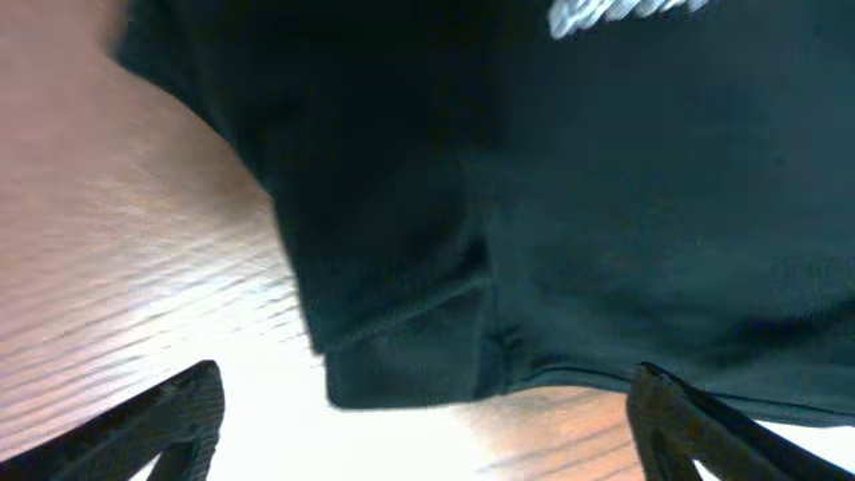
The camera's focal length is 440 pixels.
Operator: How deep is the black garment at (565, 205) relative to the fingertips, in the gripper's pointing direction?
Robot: Moving straight along its axis, the tool tip reaches the level of the black garment after 88 millimeters.
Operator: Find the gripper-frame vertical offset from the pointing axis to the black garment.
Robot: The gripper's vertical error to the black garment, expressed in its own frame, is 13 millimeters up.
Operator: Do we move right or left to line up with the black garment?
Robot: With the gripper as reference, the black garment sits to the right.
